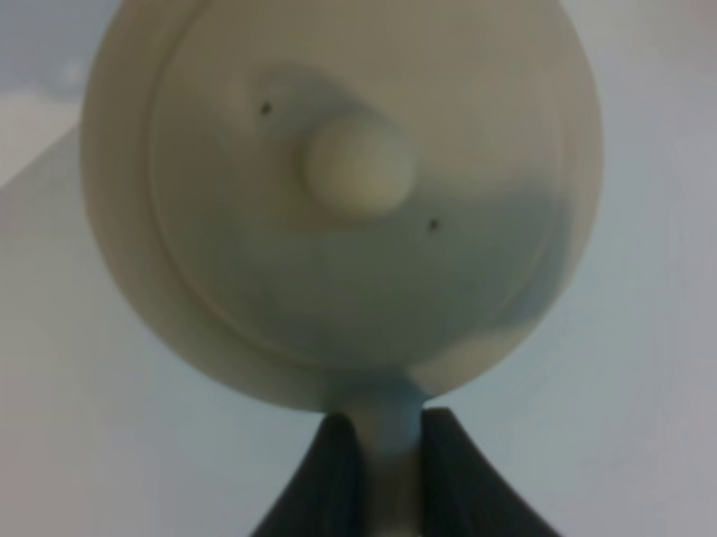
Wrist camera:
the point at (16, 59) distance from viewpoint: 0.21 meters.
depth reading for the point at (333, 496): 0.09 meters.
the point at (456, 432) camera depth: 0.11 meters.
camera-nearest of the point at (12, 64) and the point at (43, 224): The point at (12, 64).
the point at (333, 496) to the point at (12, 64) straight line: 0.19 meters.
